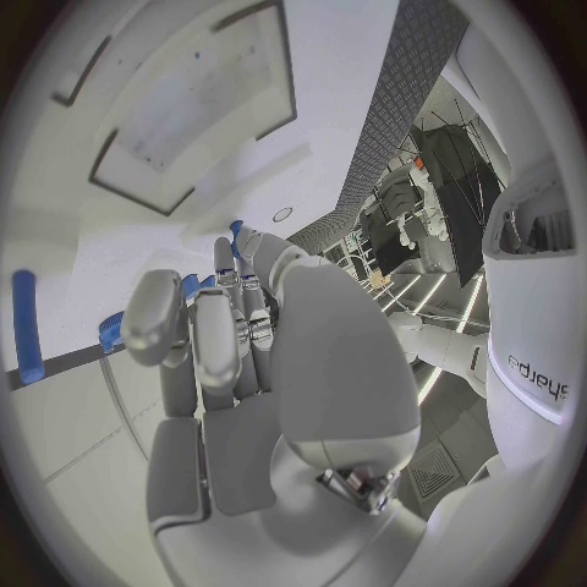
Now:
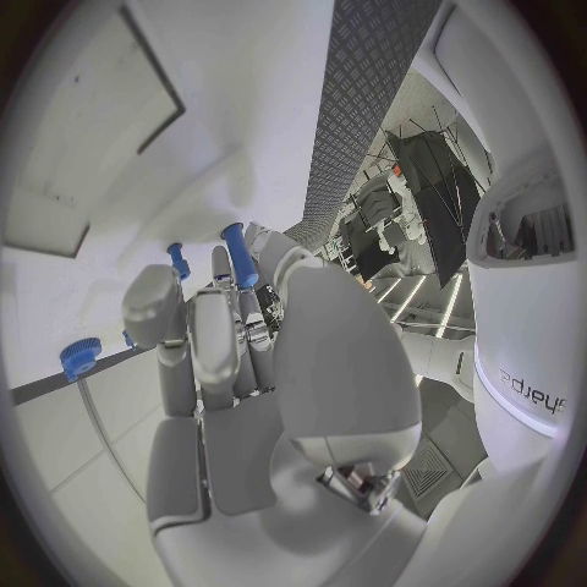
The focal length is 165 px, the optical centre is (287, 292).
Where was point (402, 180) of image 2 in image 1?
[425, 173]
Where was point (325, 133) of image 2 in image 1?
[365, 135]
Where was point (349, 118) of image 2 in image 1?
[384, 123]
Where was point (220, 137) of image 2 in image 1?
[290, 134]
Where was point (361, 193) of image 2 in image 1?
[382, 185]
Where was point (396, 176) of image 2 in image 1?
[418, 169]
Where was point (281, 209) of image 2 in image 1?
[320, 199]
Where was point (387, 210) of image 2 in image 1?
[408, 204]
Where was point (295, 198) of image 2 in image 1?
[332, 189]
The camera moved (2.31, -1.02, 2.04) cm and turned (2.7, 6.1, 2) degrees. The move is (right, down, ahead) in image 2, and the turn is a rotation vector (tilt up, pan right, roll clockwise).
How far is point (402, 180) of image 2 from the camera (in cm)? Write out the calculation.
Match in image 1: (425, 173)
Lens distortion: too large to triangulate
Estimated depth ≈ 175.6 cm
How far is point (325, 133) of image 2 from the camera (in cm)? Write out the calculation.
Match in image 1: (365, 135)
Lens distortion: too large to triangulate
Estimated depth ≈ 10.2 cm
